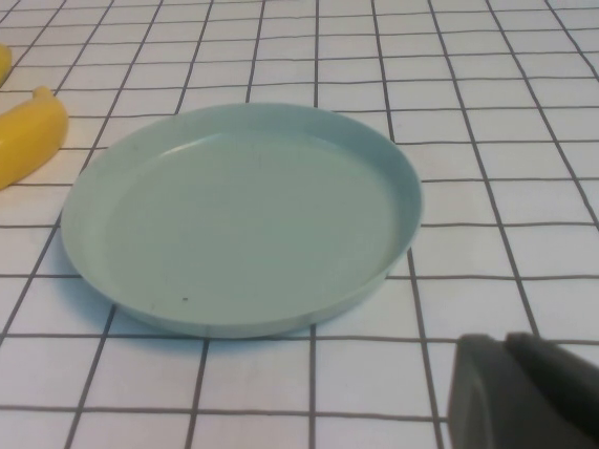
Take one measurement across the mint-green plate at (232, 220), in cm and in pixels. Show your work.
Physical span ≈ 19.5 cm
Opposite edges: (62, 220), (420, 220)
Span in pixels = 420 - 62 = 358 px
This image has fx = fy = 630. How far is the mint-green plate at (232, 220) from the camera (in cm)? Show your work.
Distance = focal length · physical span / span in pixels = 630 · 19.5 / 358 = 34.3 cm
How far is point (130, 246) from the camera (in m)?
0.359
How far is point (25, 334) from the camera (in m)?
0.320
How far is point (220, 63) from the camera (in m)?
0.533
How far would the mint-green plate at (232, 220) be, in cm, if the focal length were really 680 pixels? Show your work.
Distance = focal length · physical span / span in pixels = 680 · 19.5 / 358 = 37.0 cm
